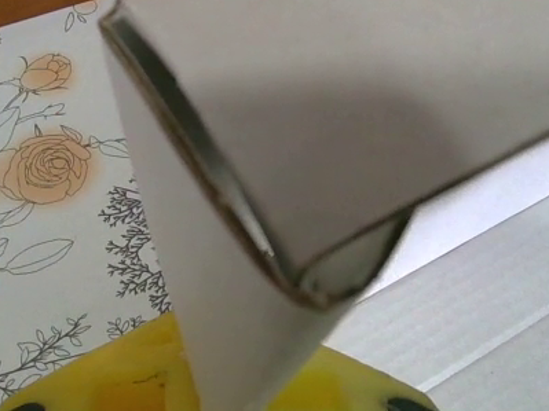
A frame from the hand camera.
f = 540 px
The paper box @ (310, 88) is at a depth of 0.052m.
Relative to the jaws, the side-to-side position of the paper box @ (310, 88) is 0.008m right.
